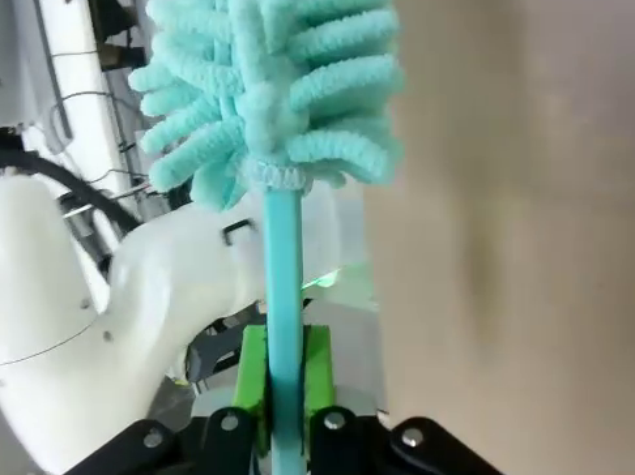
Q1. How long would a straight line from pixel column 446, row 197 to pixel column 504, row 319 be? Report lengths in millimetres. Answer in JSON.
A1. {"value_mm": 86}

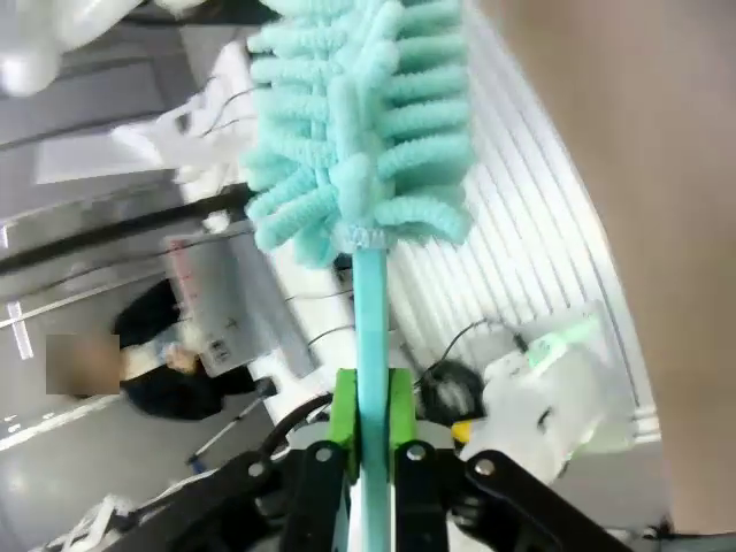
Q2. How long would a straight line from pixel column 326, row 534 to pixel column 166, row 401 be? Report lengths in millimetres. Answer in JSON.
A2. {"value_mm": 1683}

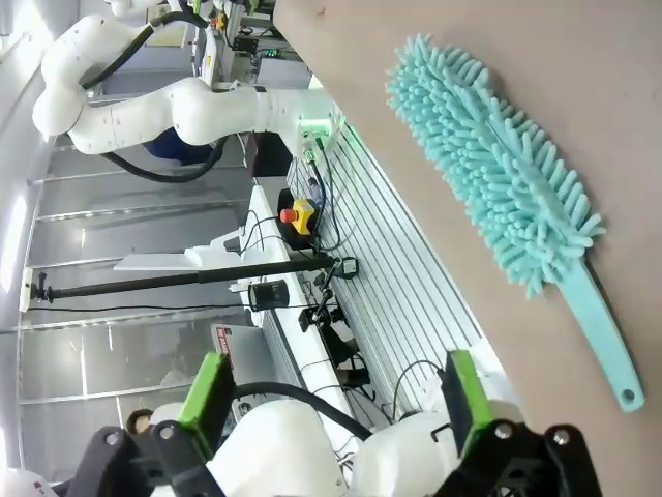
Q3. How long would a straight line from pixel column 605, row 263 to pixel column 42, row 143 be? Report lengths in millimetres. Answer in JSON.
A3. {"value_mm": 5138}

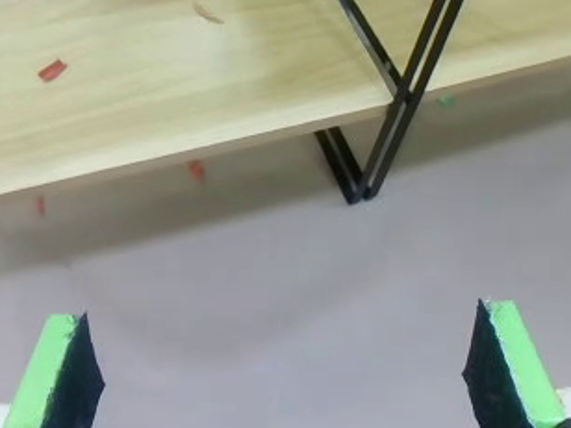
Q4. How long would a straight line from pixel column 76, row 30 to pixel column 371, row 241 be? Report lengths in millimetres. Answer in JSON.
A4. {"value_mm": 322}

